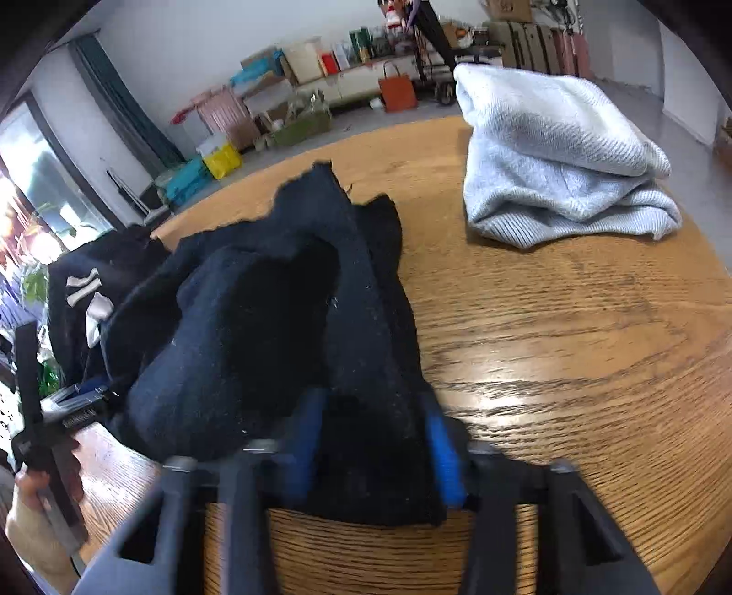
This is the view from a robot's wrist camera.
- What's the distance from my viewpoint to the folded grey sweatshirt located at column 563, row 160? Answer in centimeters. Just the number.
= 17.5
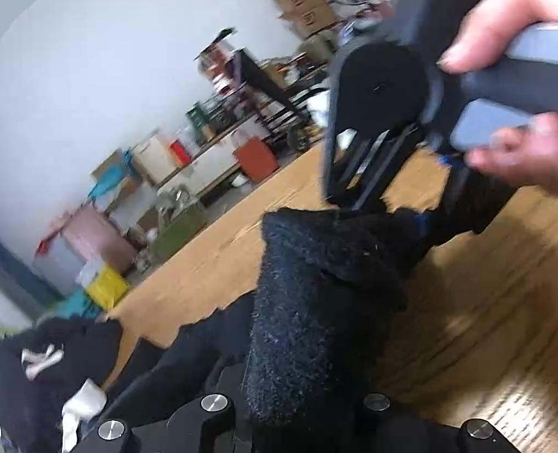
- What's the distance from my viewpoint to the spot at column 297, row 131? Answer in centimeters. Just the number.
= 219.8
